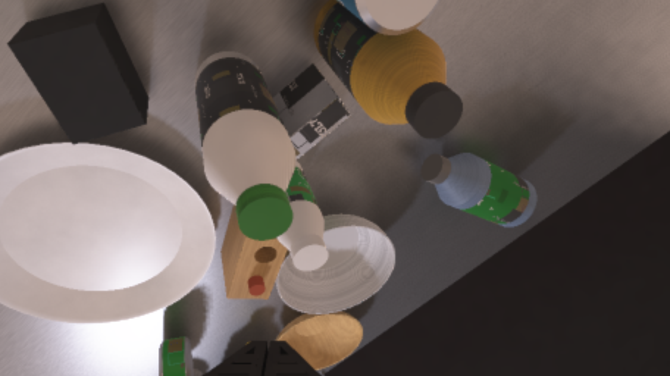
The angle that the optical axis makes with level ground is 50 deg.
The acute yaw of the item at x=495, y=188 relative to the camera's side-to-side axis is 32 deg.
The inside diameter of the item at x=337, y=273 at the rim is 13.5 cm.
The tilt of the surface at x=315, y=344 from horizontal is 32 deg.
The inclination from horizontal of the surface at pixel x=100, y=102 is 0 deg.
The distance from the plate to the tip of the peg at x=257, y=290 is 1.2 cm.
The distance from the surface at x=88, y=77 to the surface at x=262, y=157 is 14.5 cm.
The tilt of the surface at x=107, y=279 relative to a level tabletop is 0 deg.
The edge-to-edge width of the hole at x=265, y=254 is 2.2 cm.
